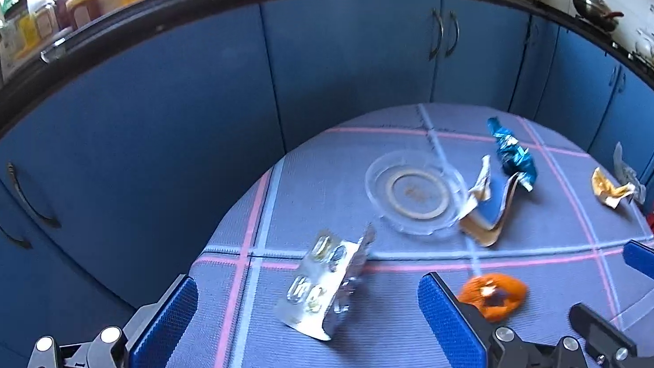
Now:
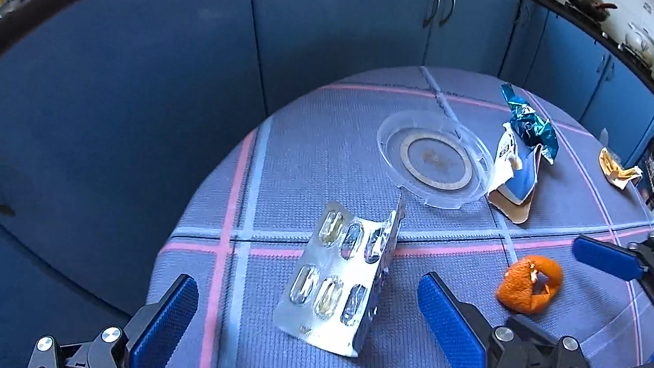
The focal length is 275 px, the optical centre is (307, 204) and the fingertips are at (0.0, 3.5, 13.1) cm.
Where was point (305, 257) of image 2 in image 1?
[300, 269]
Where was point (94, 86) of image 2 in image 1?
[133, 124]
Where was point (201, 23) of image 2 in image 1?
[223, 71]
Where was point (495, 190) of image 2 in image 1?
[464, 217]
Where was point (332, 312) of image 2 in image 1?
[318, 310]
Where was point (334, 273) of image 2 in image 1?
[321, 281]
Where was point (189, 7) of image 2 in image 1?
[212, 56]
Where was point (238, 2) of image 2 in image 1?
[255, 52]
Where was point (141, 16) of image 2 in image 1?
[171, 64]
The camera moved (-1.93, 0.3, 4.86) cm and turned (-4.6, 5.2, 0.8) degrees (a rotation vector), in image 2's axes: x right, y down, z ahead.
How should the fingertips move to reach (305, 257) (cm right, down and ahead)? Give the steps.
Same point in image 1: (300, 269)
Lens distortion: small
With the camera's turn undone = (300, 269) rotated by (4.6, -5.2, -0.8) degrees = (276, 247)
Disparity in x = 276 - 305 = -29 px
Pixels from centre = 276 - 307 = -31 px
Depth = (focal length * move right - pixels from centre * move ahead) / disparity = (275 * (-1.93) - (-31) * 4.86) / (-29) = (-530.75 - (-150.66)) / (-29) = -380.09 / (-29) = 13.1 cm
Right of the camera = (x - centre x) * depth / focal length = (305 - 307) * 13.1 / 275 = -0.1 cm
Down from the camera = (y - centre y) * depth / focal length = (257 - 204) * 13.1 / 275 = 2.5 cm
Offset = (right, down, depth) - fingertips = (-0.1, 2.5, 13.1) - (0.0, 3.5, 13.1) = (-0.1, -1.0, 0.0) cm
Between the fingers? yes
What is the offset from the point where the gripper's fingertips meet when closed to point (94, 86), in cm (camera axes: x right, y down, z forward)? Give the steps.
Same point in image 1: (133, 124)
Lens distortion: too large to triangulate
Estimated depth: about 17.4 cm
Right of the camera: about -19.1 cm
Down from the camera: about -10.6 cm
Offset = (right, down, depth) - fingertips = (-19.1, -10.6, 17.4) - (0.0, 3.5, 13.1) = (-19.1, -14.1, 4.3) cm
Between the fingers? no
